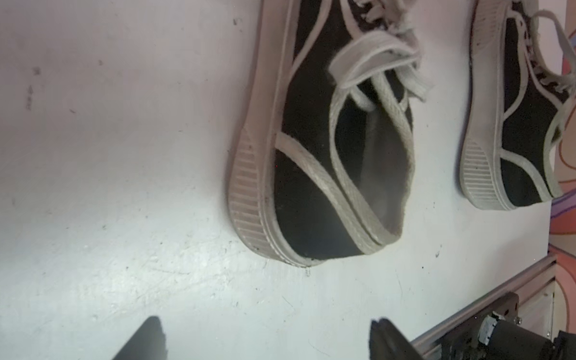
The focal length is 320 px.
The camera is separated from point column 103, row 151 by 150 mm.
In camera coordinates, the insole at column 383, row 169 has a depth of 177 mm.
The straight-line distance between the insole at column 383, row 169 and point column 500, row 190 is 232 mm.
